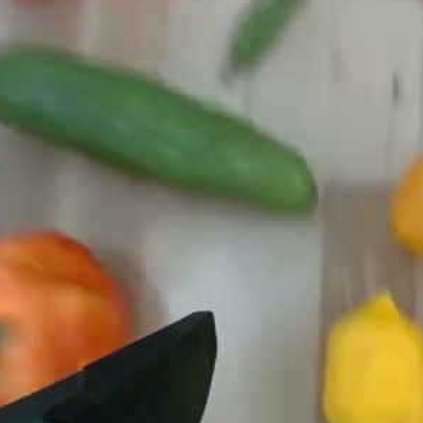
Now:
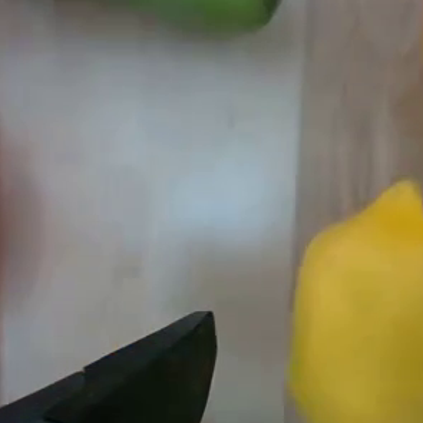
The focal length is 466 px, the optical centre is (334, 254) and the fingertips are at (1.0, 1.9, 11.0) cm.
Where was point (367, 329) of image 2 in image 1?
[367, 373]
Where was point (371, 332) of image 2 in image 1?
[368, 376]
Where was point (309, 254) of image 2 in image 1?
[333, 331]
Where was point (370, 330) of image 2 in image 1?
[368, 374]
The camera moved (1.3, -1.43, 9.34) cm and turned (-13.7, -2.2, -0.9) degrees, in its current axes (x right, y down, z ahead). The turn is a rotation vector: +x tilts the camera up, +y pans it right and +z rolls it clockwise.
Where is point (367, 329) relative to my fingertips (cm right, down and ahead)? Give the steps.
Same point in image 1: (367, 373)
Lens distortion: small
Corrected for the turn = (367, 373) rotated by (13.7, 2.2, 0.9) degrees = (383, 260)
Shift in y = 260 − 329 = -69 px
Pixels from centre = 260 − 254 = 6 px
Depth = (focal length × move down − pixels from centre × move ahead) / shift = (466 × (-1.43) − 6 × 9.34) / (-69) = (-666.38 − 56.04) / (-69) = -722.42 / (-69) = 10.5 cm
Right of the camera = (x − centre x) × depth / focal length = (367 − 334) × 10.5 / 466 = 0.7 cm
Down from the camera = (y − centre y) × depth / focal length = (329 − 254) × 10.5 / 466 = 1.7 cm
From the fingertips = (right, down, depth) − fingertips = (0.7, 1.7, 10.5) − (1.0, 1.9, 11.0) = (-0.3, -0.2, -0.5) cm
Between the fingers? yes
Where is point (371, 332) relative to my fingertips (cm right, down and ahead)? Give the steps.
Same point in image 1: (368, 376)
Lens distortion: small
Corrected for the turn = (368, 376) rotated by (13.7, 2.2, 0.9) degrees = (384, 263)
Shift in y = 263 − 332 = -69 px
Pixels from centre = 263 − 254 = 9 px
Depth = (focal length × move down − pixels from centre × move ahead) / shift = (466 × (-1.43) − 9 × 9.34) / (-69) = (-666.38 − 84.06) / (-69) = -750.44 / (-69) = 10.9 cm
Right of the camera = (x − centre x) × depth / focal length = (371 − 334) × 10.9 / 466 = 0.9 cm
Down from the camera = (y − centre y) × depth / focal length = (332 − 254) × 10.9 / 466 = 1.8 cm
From the fingertips = (right, down, depth) − fingertips = (0.9, 1.8, 10.9) − (1.0, 1.9, 11.0) = (-0.1, -0.1, -0.1) cm
Between the fingers? yes
